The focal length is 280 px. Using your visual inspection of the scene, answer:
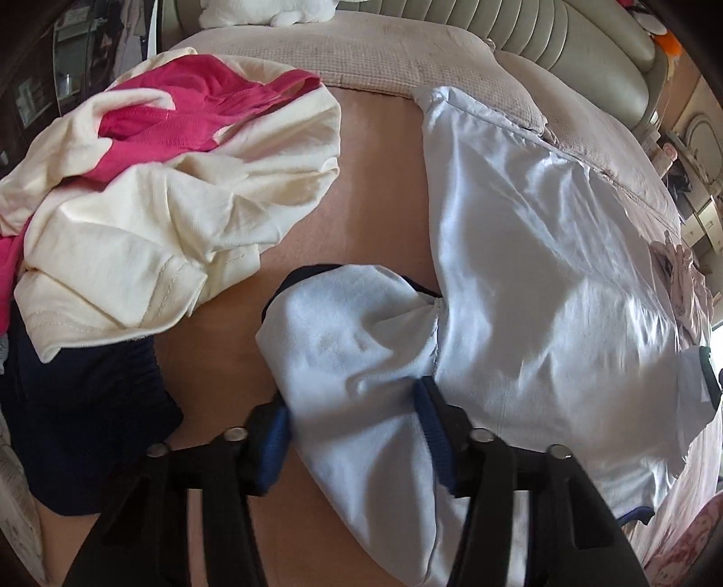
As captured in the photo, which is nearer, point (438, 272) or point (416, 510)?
point (416, 510)

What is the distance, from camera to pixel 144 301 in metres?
0.092

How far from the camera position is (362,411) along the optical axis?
0.115 meters

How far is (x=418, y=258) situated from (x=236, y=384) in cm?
13.5

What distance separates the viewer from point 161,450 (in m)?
0.065

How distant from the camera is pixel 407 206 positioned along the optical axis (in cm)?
19.9

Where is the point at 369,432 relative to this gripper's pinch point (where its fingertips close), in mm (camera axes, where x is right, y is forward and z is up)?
(5, -16, -20)

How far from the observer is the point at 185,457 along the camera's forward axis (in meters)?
0.068

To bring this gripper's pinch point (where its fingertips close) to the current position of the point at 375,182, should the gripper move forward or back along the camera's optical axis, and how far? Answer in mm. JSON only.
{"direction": "forward", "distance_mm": 75}

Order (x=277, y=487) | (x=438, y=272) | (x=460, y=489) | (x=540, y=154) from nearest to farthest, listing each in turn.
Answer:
(x=460, y=489) < (x=277, y=487) < (x=438, y=272) < (x=540, y=154)

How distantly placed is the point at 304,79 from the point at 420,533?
36.0cm

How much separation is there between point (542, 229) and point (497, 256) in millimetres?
72

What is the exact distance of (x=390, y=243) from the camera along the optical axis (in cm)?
18.1

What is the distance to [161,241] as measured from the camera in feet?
0.347

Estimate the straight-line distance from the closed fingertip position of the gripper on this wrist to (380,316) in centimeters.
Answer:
3.3

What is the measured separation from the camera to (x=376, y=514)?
4.01 inches

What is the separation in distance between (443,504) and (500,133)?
1.259ft

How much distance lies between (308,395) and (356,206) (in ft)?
0.451

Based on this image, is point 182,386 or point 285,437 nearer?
point 285,437

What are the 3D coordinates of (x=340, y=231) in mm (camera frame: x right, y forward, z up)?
(-12, 179, 51)

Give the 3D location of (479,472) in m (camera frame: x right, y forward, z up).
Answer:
(0.035, 0.065, -0.048)

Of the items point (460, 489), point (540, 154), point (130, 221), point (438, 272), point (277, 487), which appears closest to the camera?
point (460, 489)

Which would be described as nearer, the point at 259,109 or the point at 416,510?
the point at 416,510

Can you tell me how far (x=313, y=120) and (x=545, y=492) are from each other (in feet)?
0.921

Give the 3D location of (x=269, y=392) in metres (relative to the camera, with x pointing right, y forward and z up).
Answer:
(-0.045, 0.131, -0.043)

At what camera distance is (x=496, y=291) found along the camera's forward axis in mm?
162

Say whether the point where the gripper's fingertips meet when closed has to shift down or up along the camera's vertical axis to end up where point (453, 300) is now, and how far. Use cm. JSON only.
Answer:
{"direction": "up", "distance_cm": 3.9}
